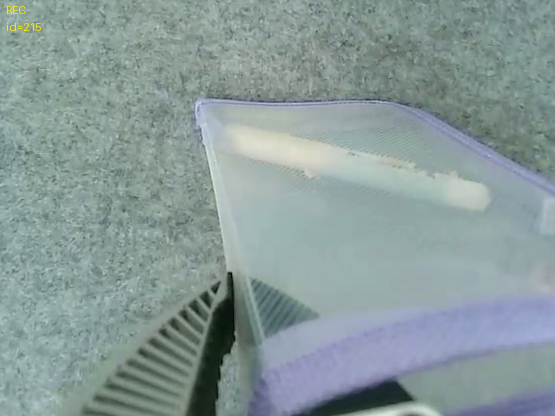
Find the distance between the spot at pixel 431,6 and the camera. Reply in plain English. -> It's about 28.6cm away.
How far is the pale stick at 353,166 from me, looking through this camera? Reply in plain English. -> Around 24.1cm.
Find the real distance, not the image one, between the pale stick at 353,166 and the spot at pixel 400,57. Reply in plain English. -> It's about 9.0cm.
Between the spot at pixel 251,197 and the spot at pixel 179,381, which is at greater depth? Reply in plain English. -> My answer is the spot at pixel 251,197.
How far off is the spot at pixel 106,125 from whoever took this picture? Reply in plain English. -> Depth: 25.8cm.
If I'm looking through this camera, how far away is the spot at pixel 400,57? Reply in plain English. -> That's 28.2cm.
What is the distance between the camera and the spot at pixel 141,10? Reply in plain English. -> It's about 26.4cm away.
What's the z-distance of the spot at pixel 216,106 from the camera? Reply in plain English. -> About 26.4cm from the camera.
